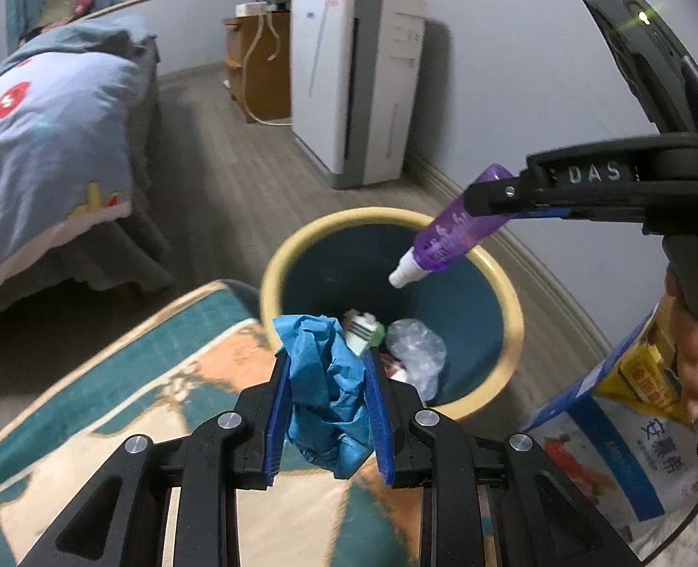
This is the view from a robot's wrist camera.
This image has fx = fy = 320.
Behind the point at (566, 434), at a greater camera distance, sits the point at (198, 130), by 0.83 metres.
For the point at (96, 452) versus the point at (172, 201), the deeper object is the point at (172, 201).
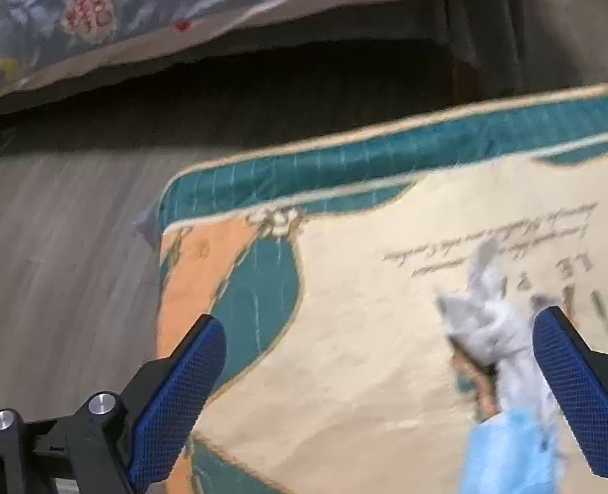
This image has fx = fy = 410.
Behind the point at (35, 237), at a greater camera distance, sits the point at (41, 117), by 0.28 metres.
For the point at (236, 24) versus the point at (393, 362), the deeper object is the point at (236, 24).
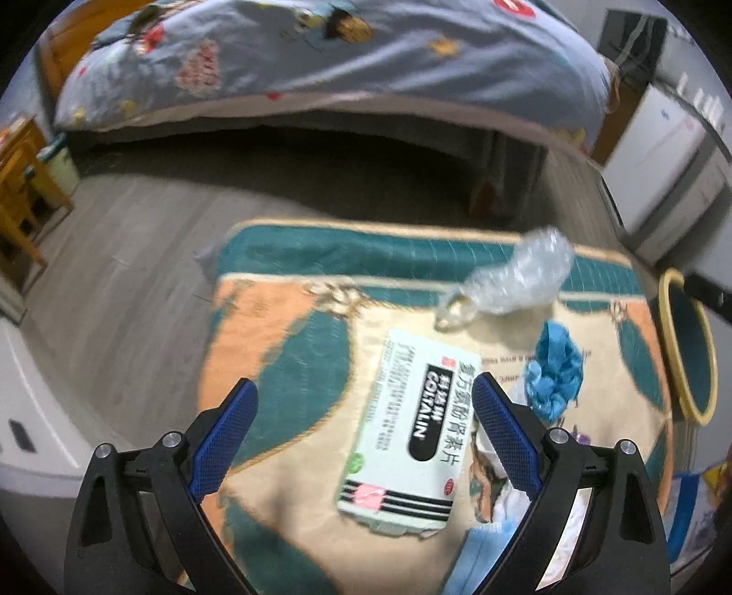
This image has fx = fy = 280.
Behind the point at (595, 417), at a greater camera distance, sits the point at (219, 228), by 0.36 metres.
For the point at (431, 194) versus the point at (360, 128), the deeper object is the point at (431, 194).
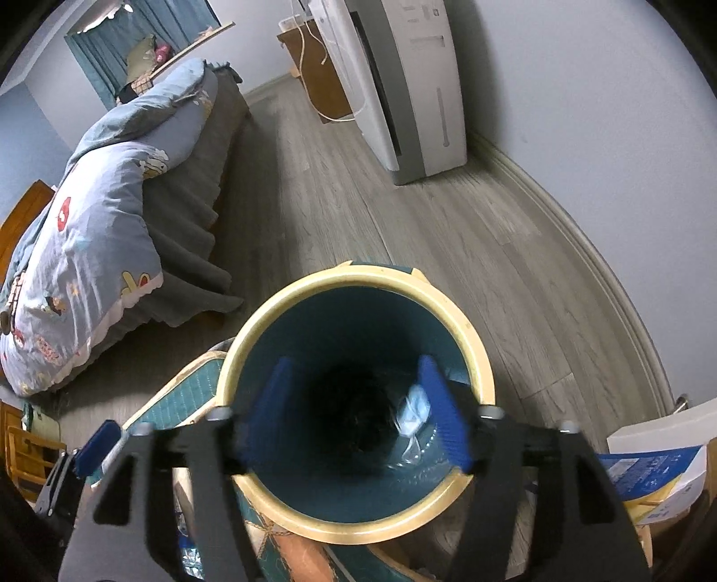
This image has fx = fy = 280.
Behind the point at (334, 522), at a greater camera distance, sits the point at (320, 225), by 0.56 metres.
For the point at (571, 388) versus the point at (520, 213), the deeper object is the point at (520, 213).
